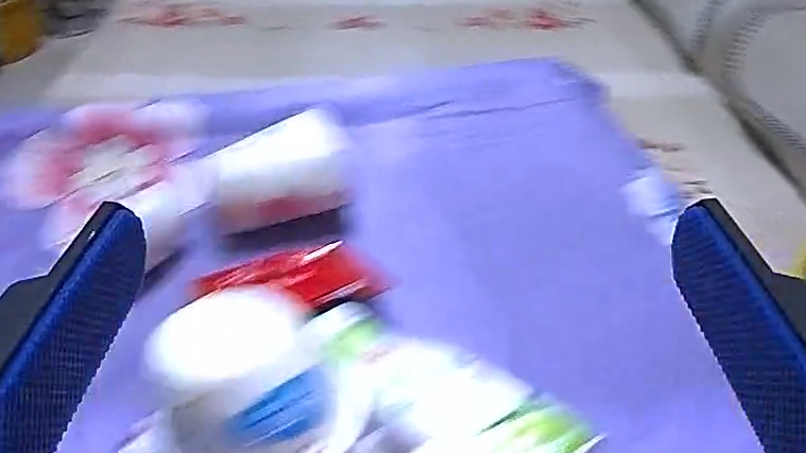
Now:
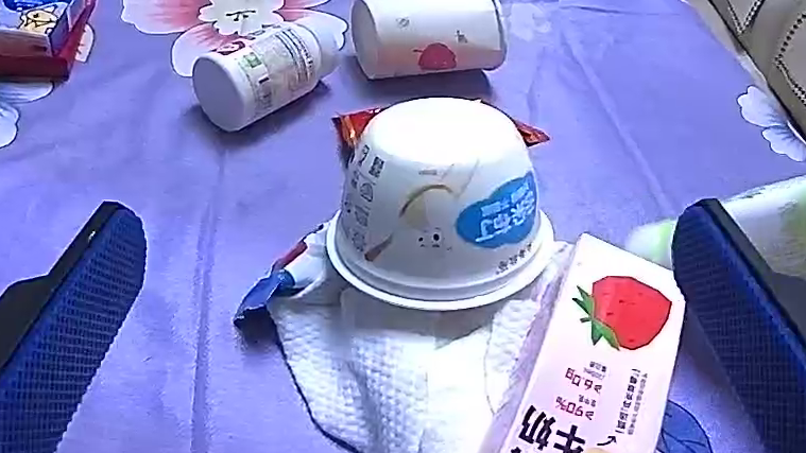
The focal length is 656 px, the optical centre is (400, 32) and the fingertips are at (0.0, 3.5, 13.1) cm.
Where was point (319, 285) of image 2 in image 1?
out of view
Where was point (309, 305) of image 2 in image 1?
out of view
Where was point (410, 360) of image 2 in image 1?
out of view
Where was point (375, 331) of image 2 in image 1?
out of view
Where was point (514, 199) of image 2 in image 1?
[289, 400]
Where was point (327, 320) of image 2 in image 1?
out of view
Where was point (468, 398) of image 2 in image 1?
out of view
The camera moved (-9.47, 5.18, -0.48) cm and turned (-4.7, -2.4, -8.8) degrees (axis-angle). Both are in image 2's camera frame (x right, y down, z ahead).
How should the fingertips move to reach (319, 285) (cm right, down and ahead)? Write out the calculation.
In image 1: out of view, so can't triangulate
Depth by eye ≈ 25.8 cm
Right of the camera ≈ -3.4 cm
Down from the camera ≈ 10.6 cm
Offset = (right, down, depth) - fingertips = (-3.4, 10.6, 25.8) - (0.0, 3.5, 13.1) = (-3.4, 7.1, 12.7) cm
Is that point where the fingertips would close? no
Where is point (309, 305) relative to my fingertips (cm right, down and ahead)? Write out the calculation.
In image 1: out of view, so can't triangulate
Depth by eye ≈ 25.8 cm
Right of the camera ≈ -3.8 cm
Down from the camera ≈ 11.5 cm
Offset = (right, down, depth) - fingertips = (-3.8, 11.5, 25.8) - (0.0, 3.5, 13.1) = (-3.8, 8.0, 12.7) cm
Is that point where the fingertips would close? no
